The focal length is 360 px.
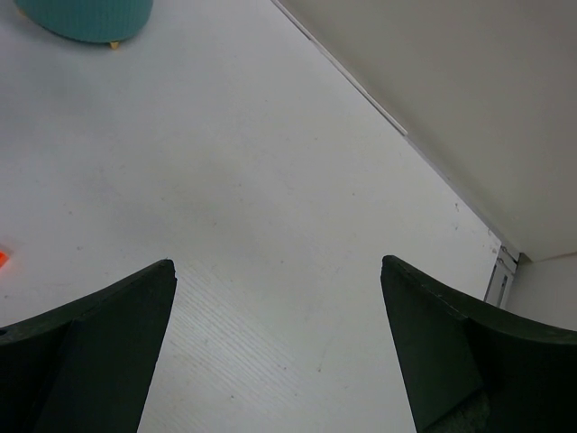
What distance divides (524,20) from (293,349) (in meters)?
0.48

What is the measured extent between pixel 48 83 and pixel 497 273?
68.2cm

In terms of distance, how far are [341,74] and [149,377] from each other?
21.89 inches

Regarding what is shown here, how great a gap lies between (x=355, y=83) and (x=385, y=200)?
0.698ft

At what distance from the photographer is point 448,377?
0.09m

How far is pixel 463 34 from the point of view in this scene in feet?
1.57

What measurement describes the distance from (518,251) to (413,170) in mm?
270

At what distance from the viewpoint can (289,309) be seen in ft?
1.29

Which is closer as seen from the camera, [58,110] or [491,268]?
[58,110]

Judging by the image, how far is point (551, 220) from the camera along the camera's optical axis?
22.63 inches

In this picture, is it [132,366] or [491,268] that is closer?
[132,366]

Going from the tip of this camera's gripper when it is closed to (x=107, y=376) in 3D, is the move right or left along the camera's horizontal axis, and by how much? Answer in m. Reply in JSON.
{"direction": "left", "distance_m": 0.043}

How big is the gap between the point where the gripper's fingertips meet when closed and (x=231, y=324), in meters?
0.23

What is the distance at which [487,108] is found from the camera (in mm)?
522

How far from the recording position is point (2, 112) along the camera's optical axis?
13.07 inches

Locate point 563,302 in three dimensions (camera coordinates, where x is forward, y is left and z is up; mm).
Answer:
(529, -410, -126)

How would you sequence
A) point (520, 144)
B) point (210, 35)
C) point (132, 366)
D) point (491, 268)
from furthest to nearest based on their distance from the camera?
point (491, 268)
point (520, 144)
point (210, 35)
point (132, 366)

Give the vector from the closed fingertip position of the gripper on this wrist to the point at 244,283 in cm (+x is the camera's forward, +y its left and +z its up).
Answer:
(23.0, 4.3, -5.0)

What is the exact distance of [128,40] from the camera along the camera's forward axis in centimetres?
42.1

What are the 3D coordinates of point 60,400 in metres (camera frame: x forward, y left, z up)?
(0.075, 0.049, -0.039)

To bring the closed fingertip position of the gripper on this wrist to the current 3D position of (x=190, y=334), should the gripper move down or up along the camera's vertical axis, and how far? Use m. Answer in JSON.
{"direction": "down", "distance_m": 0.090}

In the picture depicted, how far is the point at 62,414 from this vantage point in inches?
2.99

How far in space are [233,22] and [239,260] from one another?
0.35m

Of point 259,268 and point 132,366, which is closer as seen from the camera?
point 132,366

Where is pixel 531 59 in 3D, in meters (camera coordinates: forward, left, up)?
(0.451, -0.309, 0.205)

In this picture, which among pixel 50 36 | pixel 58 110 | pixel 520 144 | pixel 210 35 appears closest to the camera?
pixel 58 110

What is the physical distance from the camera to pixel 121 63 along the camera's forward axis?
405mm
